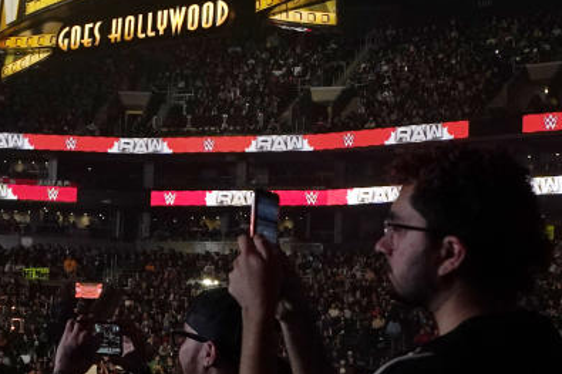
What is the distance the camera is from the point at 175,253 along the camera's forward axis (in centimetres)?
4041

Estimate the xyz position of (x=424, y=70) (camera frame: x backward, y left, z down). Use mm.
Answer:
(-40611, -5350, -4363)

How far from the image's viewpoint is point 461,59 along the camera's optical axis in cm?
4024

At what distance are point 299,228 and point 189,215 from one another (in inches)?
200

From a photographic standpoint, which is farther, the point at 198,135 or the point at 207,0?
the point at 198,135

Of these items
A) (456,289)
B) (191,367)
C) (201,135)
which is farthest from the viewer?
(201,135)

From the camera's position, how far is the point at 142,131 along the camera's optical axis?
1739 inches

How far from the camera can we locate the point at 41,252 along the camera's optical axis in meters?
40.1

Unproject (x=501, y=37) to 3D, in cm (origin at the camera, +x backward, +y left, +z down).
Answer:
(-4029, -808, -548)

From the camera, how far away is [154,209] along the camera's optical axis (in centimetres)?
4527

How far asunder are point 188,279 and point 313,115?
9.28m

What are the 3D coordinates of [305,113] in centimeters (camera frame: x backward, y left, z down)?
(-4223, -91, -294)

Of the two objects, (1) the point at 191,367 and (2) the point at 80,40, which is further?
(2) the point at 80,40

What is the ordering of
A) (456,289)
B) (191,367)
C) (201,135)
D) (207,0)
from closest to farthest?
(456,289) → (191,367) → (207,0) → (201,135)

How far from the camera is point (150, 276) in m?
37.8

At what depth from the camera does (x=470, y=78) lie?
128 feet

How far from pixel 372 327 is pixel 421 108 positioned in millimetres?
12534

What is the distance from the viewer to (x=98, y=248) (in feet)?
141

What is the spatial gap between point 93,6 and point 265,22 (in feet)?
14.0

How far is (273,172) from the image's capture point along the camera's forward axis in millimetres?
44209

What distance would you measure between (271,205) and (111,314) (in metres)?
0.74

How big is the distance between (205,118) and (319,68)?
5.24 m
